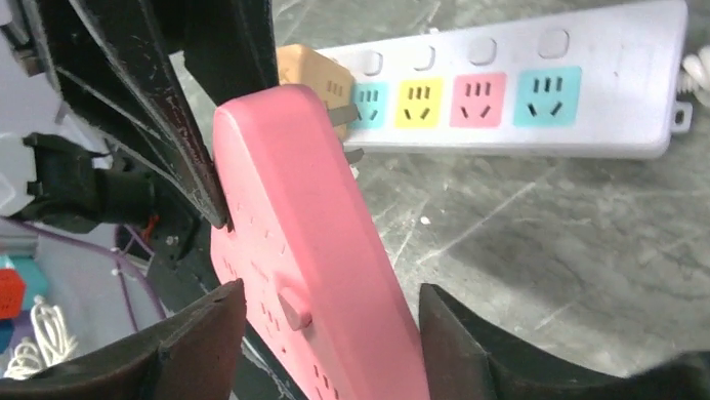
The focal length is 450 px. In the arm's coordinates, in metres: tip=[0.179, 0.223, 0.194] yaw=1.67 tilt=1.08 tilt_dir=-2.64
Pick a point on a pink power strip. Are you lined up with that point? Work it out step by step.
Pink power strip: at (301, 247)
Where the gripper would land, going straight down: (333, 291)
Offset right in the image ≈ 0.003 m
Offset up in the image ≈ 0.014 m
Image right, in the arm's axes = (cos(yaw), sin(yaw)) = (cos(1.67), sin(1.67)) = (-0.099, 0.995)
Image up, in the arm's axes = (-sin(yaw), cos(yaw)) = (-0.995, -0.099)
Move = offset right · image right + offset up · image up = 0.003 · (-0.099, 0.995) + 0.014 · (-0.995, -0.099) = (-0.014, 0.002) m
New position = tip + move = (0.179, 0.223) + (-0.014, 0.002) = (0.165, 0.225) m
Distance to move = √((-0.014)² + 0.002²) = 0.014 m
Lined up (within 0.02 m)? 0.014 < 0.02, so yes
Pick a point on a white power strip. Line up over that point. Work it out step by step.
White power strip: at (554, 84)
Where the gripper would land, going straight down: (333, 291)
Offset right in the image ≈ 0.041 m
Offset up in the image ≈ 0.112 m
Image right, in the arm's axes = (cos(yaw), sin(yaw)) = (cos(1.67), sin(1.67)) = (-0.099, 0.995)
Image up, in the arm's axes = (-sin(yaw), cos(yaw)) = (-0.995, -0.099)
Move = offset right · image right + offset up · image up = 0.041 · (-0.099, 0.995) + 0.112 · (-0.995, -0.099) = (-0.115, 0.030) m
New position = tip + move = (0.179, 0.223) + (-0.115, 0.030) = (0.064, 0.253) m
Distance to move = √((-0.115)² + 0.030²) = 0.119 m
Lined up to begin with (within 0.02 m)? 0.119 ≥ 0.02, so no
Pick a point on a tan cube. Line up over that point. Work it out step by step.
Tan cube: at (307, 69)
Where the gripper would land, going straight down: (333, 291)
Offset right in the image ≈ -0.100 m
Offset up in the image ≈ 0.141 m
Image right, in the arm's axes = (cos(yaw), sin(yaw)) = (cos(1.67), sin(1.67)) = (-0.099, 0.995)
Image up, in the arm's axes = (-sin(yaw), cos(yaw)) = (-0.995, -0.099)
Move = offset right · image right + offset up · image up = -0.100 · (-0.099, 0.995) + 0.141 · (-0.995, -0.099) = (-0.130, -0.113) m
New position = tip + move = (0.179, 0.223) + (-0.130, -0.113) = (0.049, 0.110) m
Distance to move = √((-0.130)² + (-0.113)²) = 0.172 m
Lined up to begin with (within 0.02 m)? 0.172 ≥ 0.02, so no
